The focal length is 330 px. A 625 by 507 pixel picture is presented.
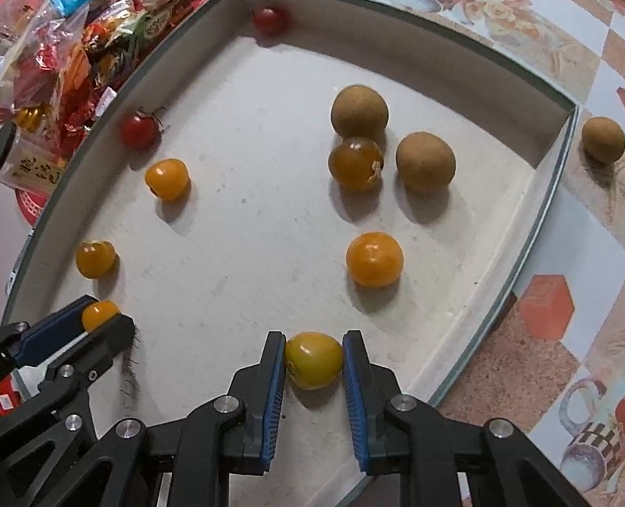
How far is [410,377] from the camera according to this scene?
12.2cm

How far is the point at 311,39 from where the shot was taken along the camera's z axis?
0.544 feet

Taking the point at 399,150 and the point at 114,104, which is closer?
the point at 399,150

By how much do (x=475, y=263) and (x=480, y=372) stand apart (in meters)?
0.047

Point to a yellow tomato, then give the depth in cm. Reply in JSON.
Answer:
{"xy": [313, 360], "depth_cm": 10.8}

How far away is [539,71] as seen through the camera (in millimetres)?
136

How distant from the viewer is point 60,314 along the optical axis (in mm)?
127

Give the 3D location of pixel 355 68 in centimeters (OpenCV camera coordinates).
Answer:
(2.3, -10.1, 15.6)

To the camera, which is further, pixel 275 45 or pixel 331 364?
pixel 275 45

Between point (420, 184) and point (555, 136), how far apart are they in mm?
76

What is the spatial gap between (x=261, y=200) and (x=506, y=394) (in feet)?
0.471

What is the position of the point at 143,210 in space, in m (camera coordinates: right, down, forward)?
(-0.094, -0.024, 0.162)

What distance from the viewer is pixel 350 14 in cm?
14.0

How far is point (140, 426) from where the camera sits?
0.060 m

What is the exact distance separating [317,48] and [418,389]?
0.603 feet

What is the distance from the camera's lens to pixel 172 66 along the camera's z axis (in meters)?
0.164

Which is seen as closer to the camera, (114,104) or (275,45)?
(114,104)

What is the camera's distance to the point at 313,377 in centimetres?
10.8
